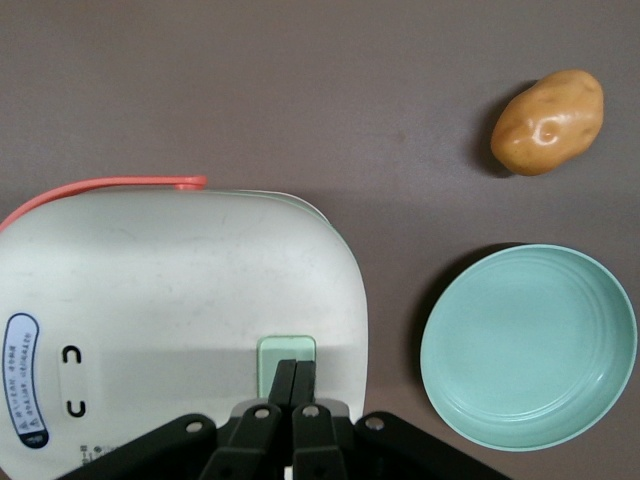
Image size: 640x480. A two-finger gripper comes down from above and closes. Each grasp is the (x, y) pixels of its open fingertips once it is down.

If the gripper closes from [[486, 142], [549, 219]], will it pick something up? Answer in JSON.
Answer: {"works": false, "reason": "slips"}

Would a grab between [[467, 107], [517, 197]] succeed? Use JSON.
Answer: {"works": false, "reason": "slips"}

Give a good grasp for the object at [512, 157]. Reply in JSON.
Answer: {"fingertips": [[513, 81], [564, 170]]}

